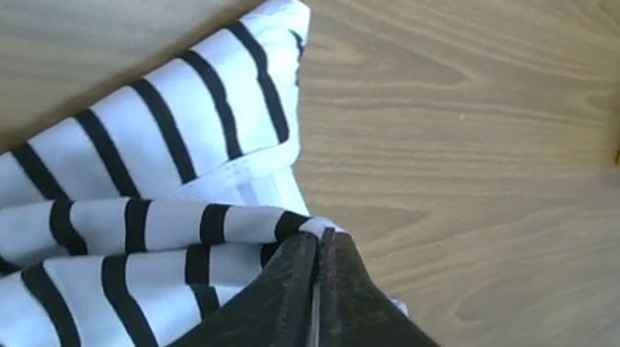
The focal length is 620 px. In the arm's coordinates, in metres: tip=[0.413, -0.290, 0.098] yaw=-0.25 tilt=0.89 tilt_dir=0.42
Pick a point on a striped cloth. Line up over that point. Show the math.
Striped cloth: at (107, 233)
Where the gripper would land: (234, 198)
Offset right in the picture ≈ -0.029 m
Offset up in the picture ≈ -0.009 m
Picture right, in the arm's axes = (cos(yaw), sin(yaw)) = (cos(-0.25), sin(-0.25)) = (0.969, -0.247)
Picture up, in the arm's axes = (-sin(yaw), cos(yaw)) = (0.247, 0.969)
Move = offset right * picture right + offset up * picture up = -0.029 * (0.969, -0.247) + (-0.009) * (0.247, 0.969) = (-0.030, -0.002) m
Goal = tip + move = (0.413, -0.290) + (-0.030, -0.002) = (0.383, -0.292) m
Length of the move = sqrt((-0.030)^2 + (-0.002)^2) = 0.030 m
Lined up already (within 0.02 m)? 0.030 >= 0.02, so no
